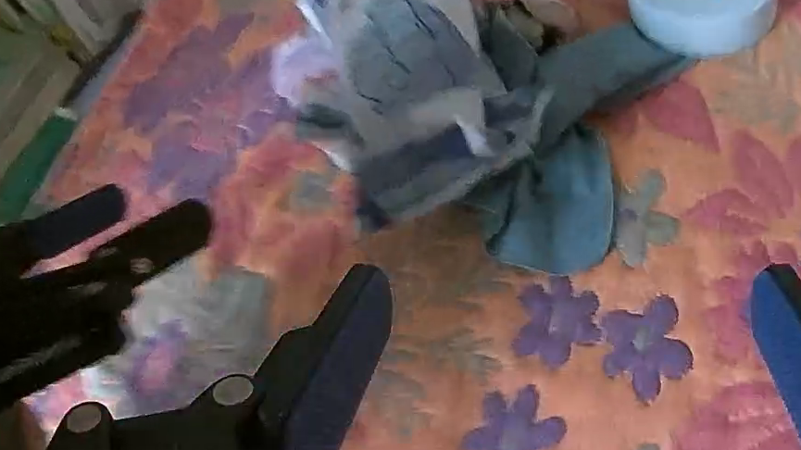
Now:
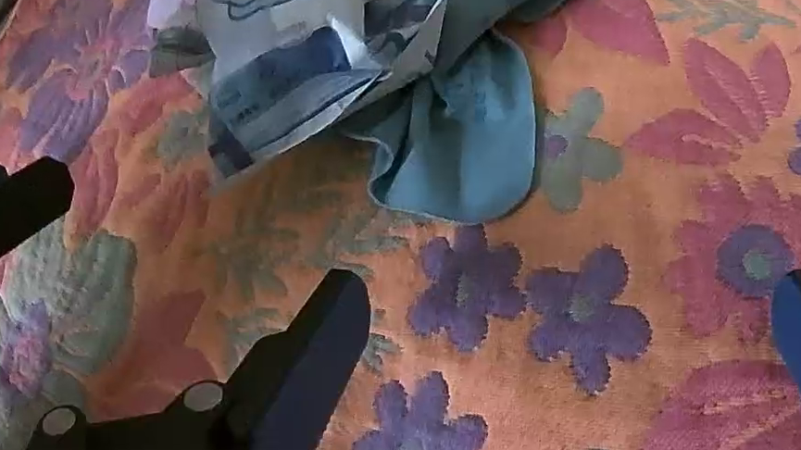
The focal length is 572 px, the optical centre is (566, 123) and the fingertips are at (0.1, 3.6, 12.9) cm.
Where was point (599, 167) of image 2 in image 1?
[660, 234]
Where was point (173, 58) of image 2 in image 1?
[307, 129]
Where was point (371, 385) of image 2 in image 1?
[477, 393]
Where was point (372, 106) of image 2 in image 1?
[486, 182]
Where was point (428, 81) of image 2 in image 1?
[529, 163]
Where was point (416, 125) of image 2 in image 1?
[520, 197]
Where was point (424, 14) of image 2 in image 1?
[527, 112]
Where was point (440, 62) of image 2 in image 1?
[539, 148]
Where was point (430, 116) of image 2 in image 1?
[530, 190]
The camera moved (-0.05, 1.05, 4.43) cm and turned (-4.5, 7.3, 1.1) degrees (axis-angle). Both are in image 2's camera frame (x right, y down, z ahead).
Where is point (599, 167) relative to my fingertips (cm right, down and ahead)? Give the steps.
In image 1: (660, 234)
Lens distortion: too large to triangulate
Depth: about 14.4 cm
Right of the camera = (x - centre x) * depth / focal length = (599 - 566) * 14.4 / 572 = 0.8 cm
Down from the camera = (y - centre y) * depth / focal length = (167 - 123) * 14.4 / 572 = 1.1 cm
Offset = (right, down, depth) - fingertips = (0.8, 1.1, 14.4) - (0.1, 3.6, 12.9) = (0.7, -2.5, 1.5) cm
If I closed now, would that point be between the fingertips? no
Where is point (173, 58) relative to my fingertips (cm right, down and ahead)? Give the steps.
In image 1: (307, 129)
Lens distortion: too large to triangulate
Depth: about 15.8 cm
Right of the camera: about -13.2 cm
Down from the camera: about -2.2 cm
Offset = (right, down, depth) - fingertips = (-13.2, -2.2, 15.8) - (0.1, 3.6, 12.9) = (-13.3, -5.8, 2.9) cm
If I closed now, would that point be between the fingertips? no
